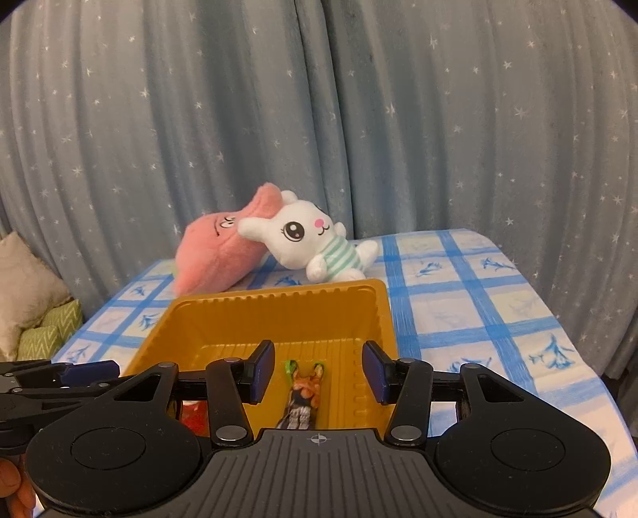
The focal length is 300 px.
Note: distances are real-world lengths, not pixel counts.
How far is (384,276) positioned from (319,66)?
16.37 inches

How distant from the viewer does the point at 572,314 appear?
731 mm

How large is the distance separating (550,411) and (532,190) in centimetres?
67.9

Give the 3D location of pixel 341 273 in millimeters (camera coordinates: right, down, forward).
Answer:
(29, -3, 393)

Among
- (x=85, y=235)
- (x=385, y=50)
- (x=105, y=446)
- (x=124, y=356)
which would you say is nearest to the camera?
(x=105, y=446)

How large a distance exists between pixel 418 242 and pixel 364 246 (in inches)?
6.76

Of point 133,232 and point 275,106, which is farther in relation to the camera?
point 133,232

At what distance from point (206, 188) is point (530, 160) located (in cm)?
75.7

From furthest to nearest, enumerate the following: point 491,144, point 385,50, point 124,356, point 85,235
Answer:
point 85,235 > point 491,144 > point 385,50 > point 124,356

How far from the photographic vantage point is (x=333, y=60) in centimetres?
49.2

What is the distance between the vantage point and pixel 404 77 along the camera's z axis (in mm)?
480

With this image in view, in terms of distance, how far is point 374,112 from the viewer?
513 millimetres

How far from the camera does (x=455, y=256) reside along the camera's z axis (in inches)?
18.88

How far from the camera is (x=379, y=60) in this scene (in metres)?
0.43

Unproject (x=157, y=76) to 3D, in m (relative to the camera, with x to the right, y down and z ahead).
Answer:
(-0.385, -0.476, 0.516)

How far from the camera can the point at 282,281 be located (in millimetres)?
504

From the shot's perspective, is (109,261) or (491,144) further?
(109,261)

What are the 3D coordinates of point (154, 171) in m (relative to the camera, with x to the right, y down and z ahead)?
(-0.407, -0.258, 0.625)

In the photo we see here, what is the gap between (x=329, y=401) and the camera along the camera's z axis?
27.2 centimetres

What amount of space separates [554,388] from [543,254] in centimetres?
53.2

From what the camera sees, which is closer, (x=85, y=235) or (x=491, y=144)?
(x=491, y=144)

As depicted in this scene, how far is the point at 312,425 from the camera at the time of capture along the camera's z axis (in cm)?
24.0

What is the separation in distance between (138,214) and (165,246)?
0.12 meters
